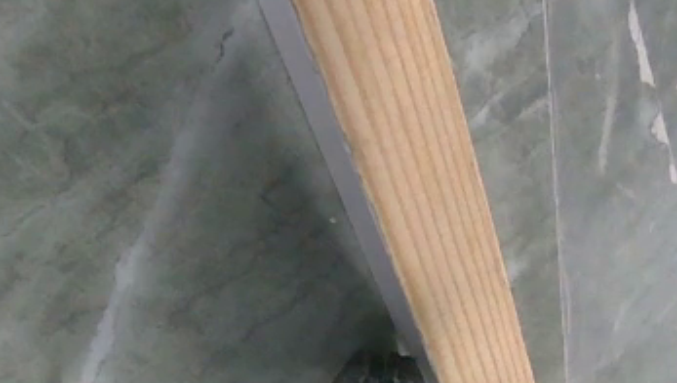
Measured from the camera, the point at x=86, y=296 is 12.2 centimeters away.
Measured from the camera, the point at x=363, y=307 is 14.2 centimeters away.
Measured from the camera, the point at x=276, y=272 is 13.2 centimeters away.
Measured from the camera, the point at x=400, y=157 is 11.7 centimeters away.
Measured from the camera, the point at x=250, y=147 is 11.9 centimeters away.
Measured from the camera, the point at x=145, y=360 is 13.1 centimeters away.
